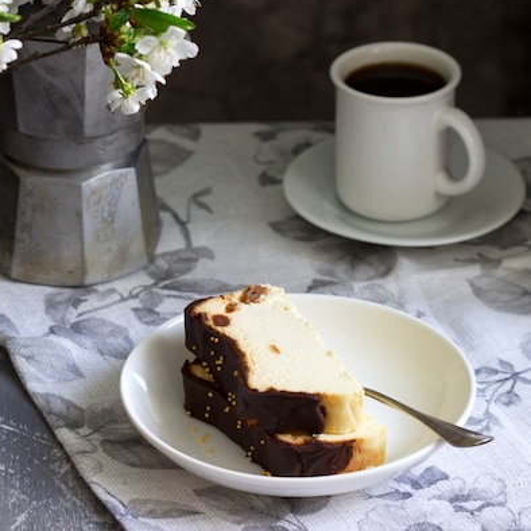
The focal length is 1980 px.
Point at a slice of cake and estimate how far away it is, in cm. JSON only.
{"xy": [285, 442], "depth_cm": 91.3}
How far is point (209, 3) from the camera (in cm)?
129.5
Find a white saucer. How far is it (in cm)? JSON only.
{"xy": [367, 357], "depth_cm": 100.4}
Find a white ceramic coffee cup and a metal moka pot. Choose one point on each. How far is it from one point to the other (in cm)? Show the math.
White ceramic coffee cup: at (400, 138), depth ≈ 109.1 cm
Metal moka pot: at (65, 177), depth ≈ 105.6 cm
Gap across the image ≈ 18.5 cm
Depth gap = 109.1 − 105.6 = 3.5 cm
Total distance = √(gap across the image² + depth gap²) = √(18.5² + 3.5²) = 18.8 cm
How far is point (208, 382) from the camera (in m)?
0.961
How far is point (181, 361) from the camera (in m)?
1.000
